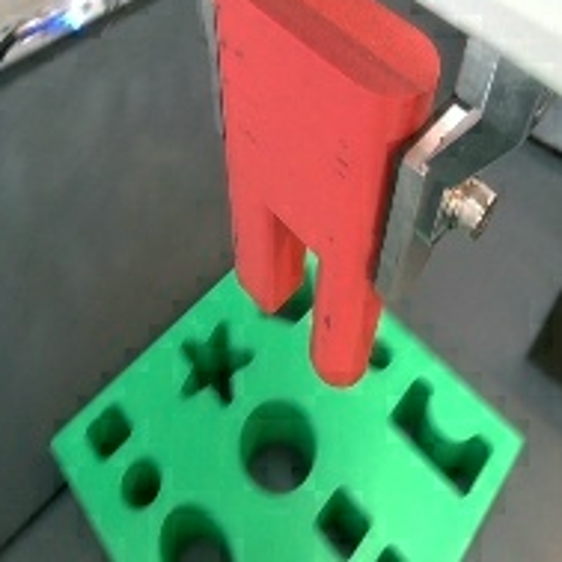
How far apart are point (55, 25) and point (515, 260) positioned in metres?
0.579

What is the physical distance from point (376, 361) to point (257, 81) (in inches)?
10.53

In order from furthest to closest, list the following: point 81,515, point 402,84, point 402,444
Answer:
point 81,515
point 402,444
point 402,84

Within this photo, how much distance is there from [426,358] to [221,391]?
165mm

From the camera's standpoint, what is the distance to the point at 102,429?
33.3cm

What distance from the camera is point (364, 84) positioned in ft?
0.347

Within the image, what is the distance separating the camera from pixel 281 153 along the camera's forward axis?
14.0cm

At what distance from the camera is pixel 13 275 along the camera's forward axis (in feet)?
1.086

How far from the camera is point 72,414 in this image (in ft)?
1.150

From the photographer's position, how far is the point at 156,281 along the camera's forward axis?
0.387 m

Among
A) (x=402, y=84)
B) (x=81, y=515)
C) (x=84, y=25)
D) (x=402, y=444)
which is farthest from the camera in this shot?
(x=84, y=25)

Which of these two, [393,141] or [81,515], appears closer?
[393,141]

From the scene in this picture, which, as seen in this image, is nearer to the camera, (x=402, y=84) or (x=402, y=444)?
(x=402, y=84)

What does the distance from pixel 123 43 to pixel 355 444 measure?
0.965 ft

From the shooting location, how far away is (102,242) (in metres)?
0.364

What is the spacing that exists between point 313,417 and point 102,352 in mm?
169

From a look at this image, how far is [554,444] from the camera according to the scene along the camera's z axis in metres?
0.365

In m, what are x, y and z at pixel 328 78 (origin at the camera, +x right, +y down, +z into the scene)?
(0.011, -0.036, 0.112)

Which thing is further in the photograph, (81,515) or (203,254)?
(203,254)

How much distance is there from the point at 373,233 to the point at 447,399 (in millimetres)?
231

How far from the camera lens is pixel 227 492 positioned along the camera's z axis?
0.978 ft

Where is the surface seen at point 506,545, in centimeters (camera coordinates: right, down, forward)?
(16.1, 14.1, 32.8)

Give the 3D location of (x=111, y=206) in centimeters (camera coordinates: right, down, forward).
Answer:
(-13.4, -4.4, 36.8)
